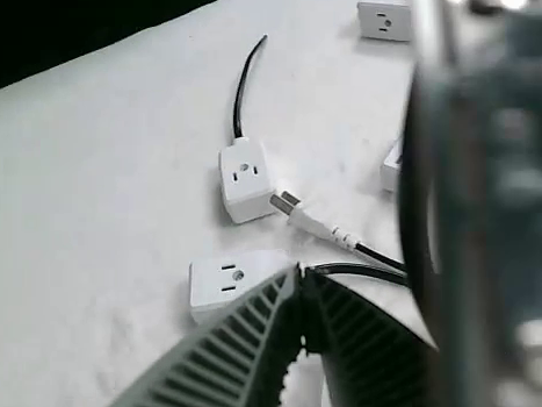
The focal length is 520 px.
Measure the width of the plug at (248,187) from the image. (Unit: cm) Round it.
About 3 centimetres.
